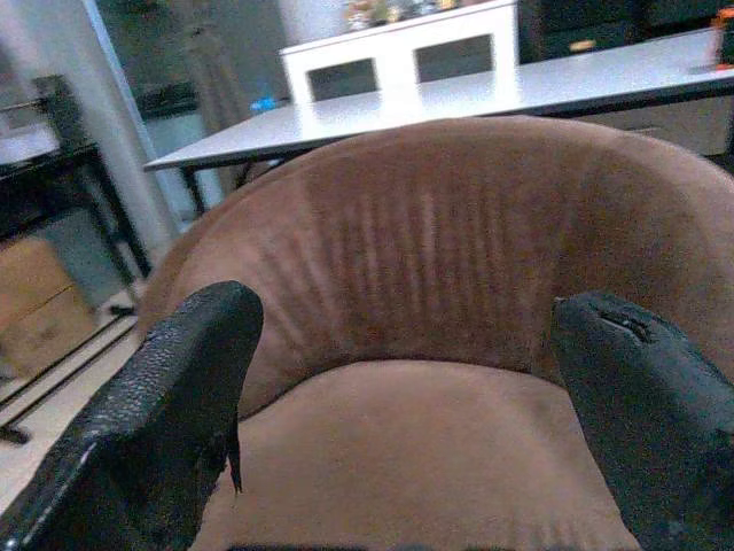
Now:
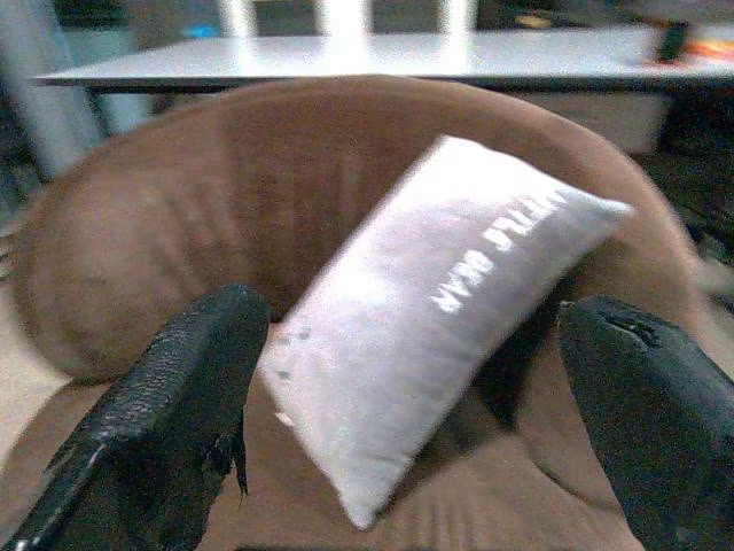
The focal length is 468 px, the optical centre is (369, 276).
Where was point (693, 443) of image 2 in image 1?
on the gripper
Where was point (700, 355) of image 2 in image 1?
on the gripper
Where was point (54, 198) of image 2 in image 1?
[170, 264]
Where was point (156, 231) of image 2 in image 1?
[257, 285]
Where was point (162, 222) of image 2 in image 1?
[261, 276]
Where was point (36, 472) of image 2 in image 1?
hidden
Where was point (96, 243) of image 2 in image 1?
hidden
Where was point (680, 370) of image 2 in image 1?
on the gripper
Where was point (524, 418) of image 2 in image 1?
hidden
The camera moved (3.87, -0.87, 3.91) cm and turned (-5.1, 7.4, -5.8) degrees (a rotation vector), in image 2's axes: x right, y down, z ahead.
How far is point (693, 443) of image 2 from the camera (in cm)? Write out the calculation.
Match in image 1: it moves with the camera, so can't triangulate
Estimated depth ~ 6.3 cm
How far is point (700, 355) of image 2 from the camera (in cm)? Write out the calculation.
Match in image 1: it moves with the camera, so can't triangulate
Estimated depth ~ 7.2 cm
